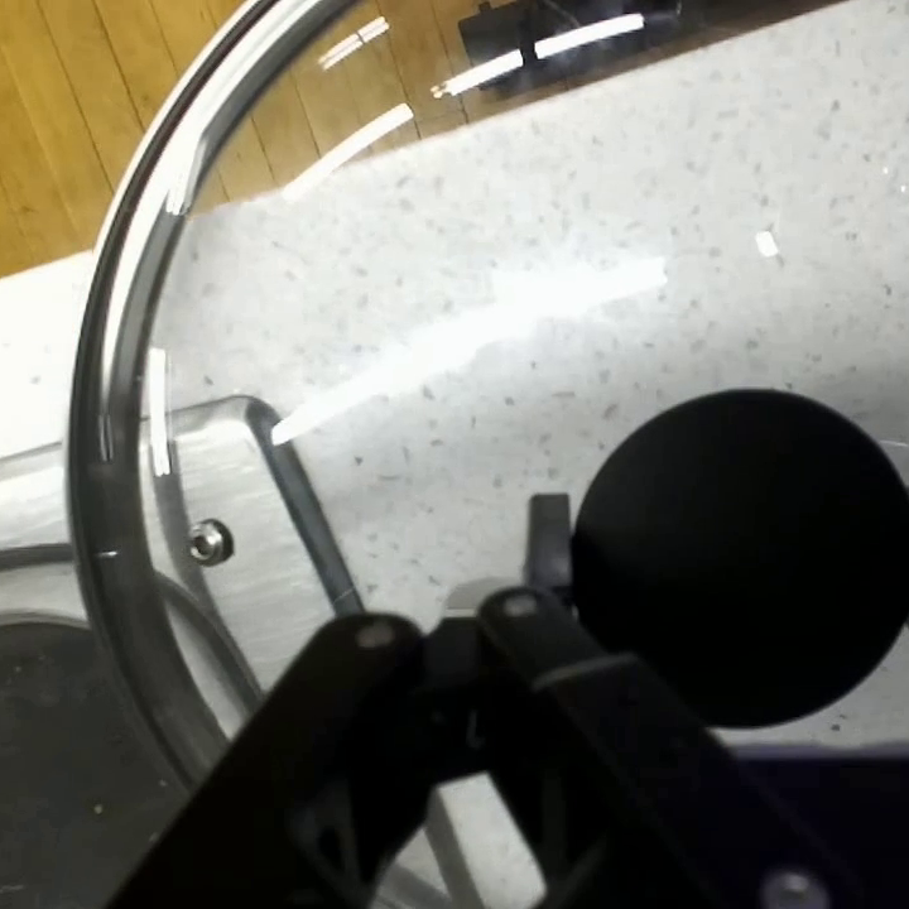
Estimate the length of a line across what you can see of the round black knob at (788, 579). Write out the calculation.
Real span: about 5.4 cm
Edges: (616, 450), (885, 652)
Apparent span = sqrt((885 - 616)^2 + (652 - 450)^2) = 336 px
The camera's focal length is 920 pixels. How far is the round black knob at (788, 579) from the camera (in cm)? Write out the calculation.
Depth = focal length * real span / apparent span = 920 * 5.4 / 336 = 14.8 cm
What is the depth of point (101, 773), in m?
0.384
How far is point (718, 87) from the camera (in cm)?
20.8
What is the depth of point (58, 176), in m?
1.048
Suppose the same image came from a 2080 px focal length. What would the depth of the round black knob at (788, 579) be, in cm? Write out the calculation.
Depth = focal length * real span / apparent span = 2080 * 5.4 / 336 = 33.4 cm
